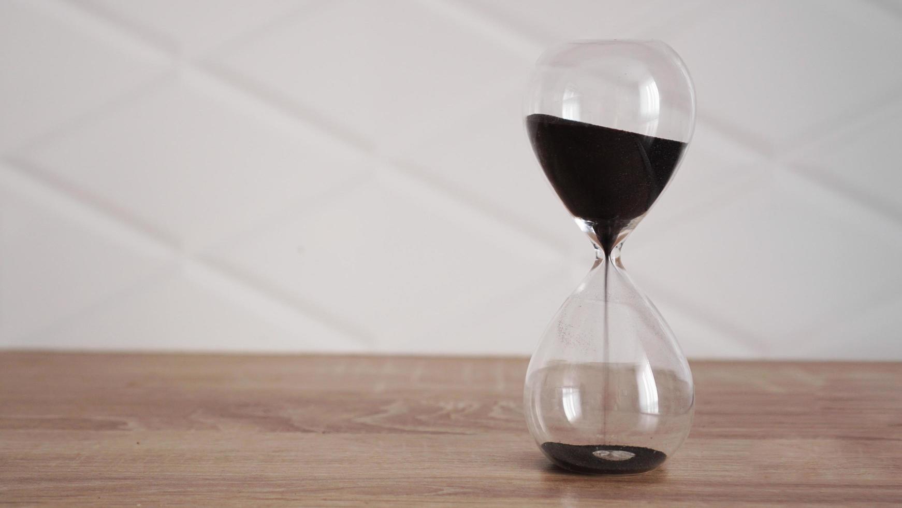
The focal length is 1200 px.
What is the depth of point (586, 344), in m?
0.427
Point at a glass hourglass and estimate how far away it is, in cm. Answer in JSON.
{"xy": [607, 192], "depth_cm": 41.1}
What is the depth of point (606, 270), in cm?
43.8
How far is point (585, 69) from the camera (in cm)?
40.7
